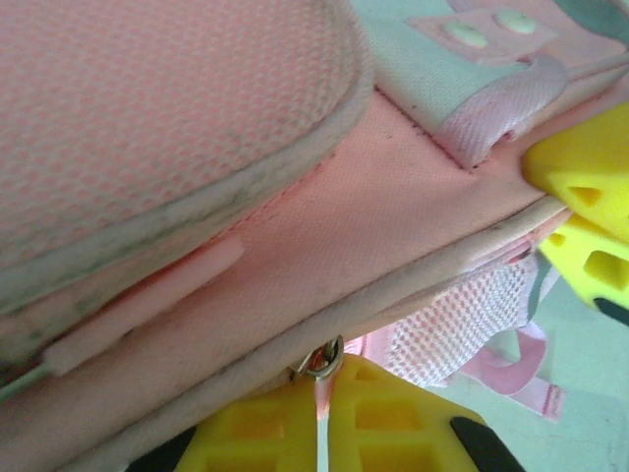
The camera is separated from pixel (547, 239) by 4 in.
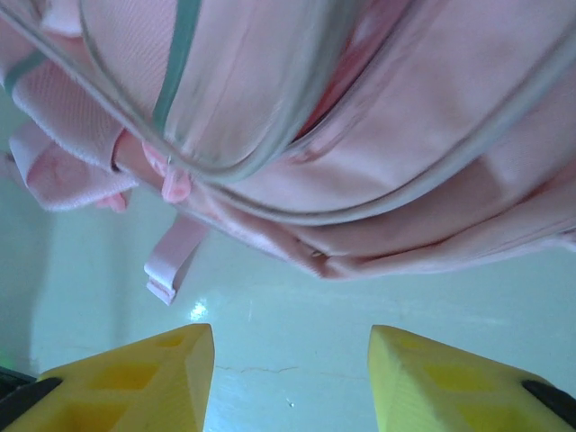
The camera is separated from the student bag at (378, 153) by 5 in.
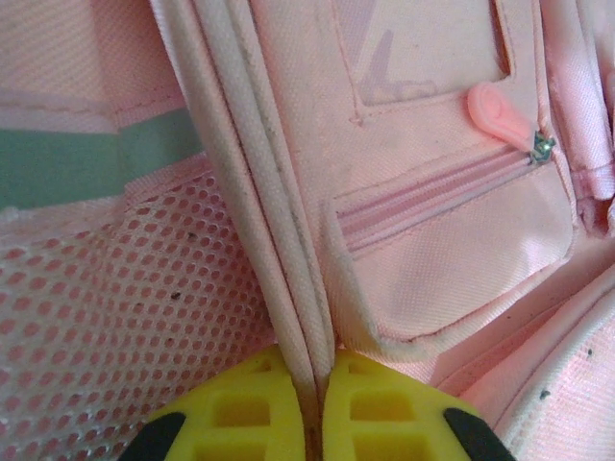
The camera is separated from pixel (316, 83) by 3 in.
